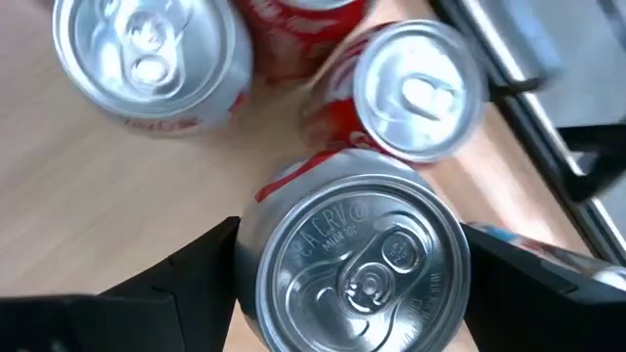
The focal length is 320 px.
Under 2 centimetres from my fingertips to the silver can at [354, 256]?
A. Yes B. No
B. No
